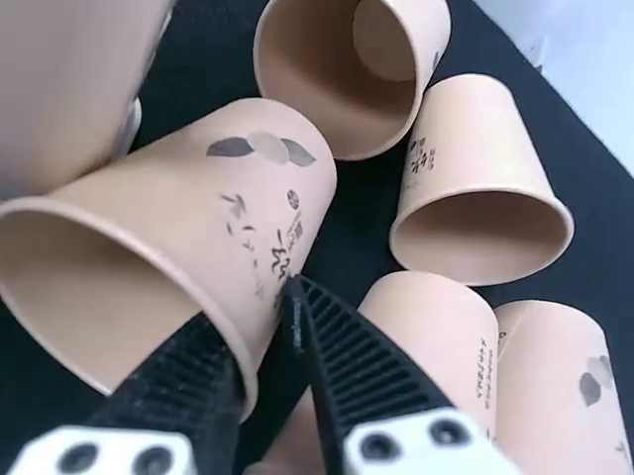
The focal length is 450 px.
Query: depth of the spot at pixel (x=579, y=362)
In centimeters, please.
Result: 18.1
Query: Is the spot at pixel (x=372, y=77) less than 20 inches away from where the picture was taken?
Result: yes
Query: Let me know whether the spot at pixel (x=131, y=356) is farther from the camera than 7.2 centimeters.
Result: yes
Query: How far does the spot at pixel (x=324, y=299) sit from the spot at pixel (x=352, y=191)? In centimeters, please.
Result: 12.2
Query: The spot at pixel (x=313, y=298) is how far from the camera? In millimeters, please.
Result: 125
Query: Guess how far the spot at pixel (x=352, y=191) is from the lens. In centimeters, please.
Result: 23.6
